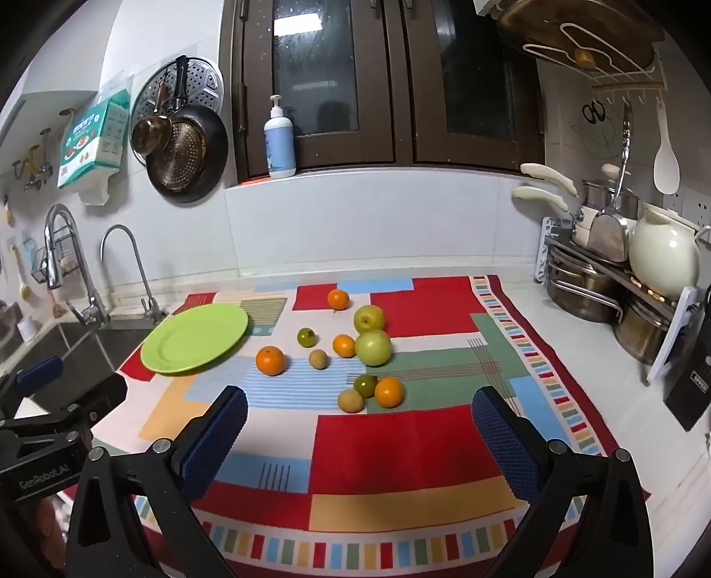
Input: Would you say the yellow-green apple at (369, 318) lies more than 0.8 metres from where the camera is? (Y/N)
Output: N.
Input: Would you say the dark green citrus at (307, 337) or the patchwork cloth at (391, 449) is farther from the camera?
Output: The dark green citrus.
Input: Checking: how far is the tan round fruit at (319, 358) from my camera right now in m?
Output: 0.364 metres.
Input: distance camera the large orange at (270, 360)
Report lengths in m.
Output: 0.351 metres.
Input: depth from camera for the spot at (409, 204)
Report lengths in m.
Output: 0.534 metres.
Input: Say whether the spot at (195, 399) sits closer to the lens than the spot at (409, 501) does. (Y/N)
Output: N.
